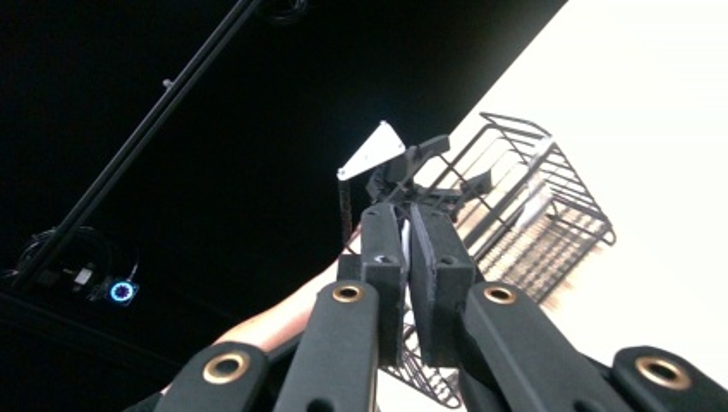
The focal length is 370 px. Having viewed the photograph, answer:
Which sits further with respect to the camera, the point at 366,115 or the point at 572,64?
the point at 366,115

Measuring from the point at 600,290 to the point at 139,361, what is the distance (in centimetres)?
126.4

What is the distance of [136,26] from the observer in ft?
2.91

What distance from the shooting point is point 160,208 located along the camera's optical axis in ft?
3.63

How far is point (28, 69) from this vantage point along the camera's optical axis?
0.86 meters

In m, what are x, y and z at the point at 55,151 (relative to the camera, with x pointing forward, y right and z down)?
(0.939, -0.780, -0.137)

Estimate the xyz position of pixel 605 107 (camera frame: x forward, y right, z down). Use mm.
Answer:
(402, 262, -107)

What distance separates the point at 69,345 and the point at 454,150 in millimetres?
1176

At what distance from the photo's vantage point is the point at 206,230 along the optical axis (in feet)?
3.90

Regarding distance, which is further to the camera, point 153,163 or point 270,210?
point 270,210

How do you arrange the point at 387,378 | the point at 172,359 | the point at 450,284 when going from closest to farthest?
the point at 450,284 < the point at 387,378 < the point at 172,359

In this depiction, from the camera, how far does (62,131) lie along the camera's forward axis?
0.93m

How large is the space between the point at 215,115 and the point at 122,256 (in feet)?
1.73

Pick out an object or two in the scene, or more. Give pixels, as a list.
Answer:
- basket [550,215]

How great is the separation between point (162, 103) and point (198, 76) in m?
0.11

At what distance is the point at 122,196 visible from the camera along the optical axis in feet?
3.46

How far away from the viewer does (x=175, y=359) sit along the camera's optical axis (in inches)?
47.01

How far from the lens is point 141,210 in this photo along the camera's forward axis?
1.09 meters
